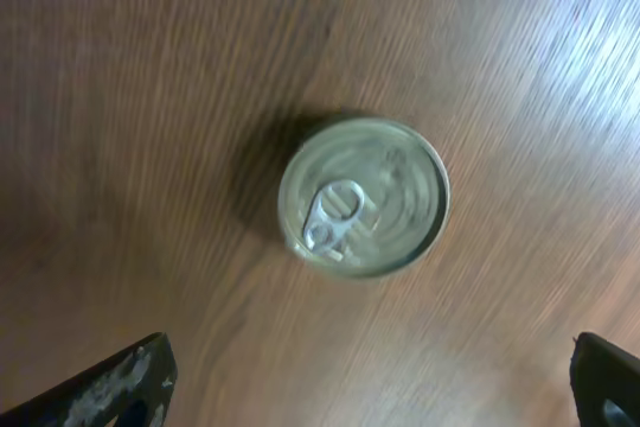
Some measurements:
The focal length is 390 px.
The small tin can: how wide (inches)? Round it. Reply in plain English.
The width across the small tin can works out to 3 inches.

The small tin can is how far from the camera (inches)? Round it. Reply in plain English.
The estimated depth of the small tin can from the camera is 7 inches.

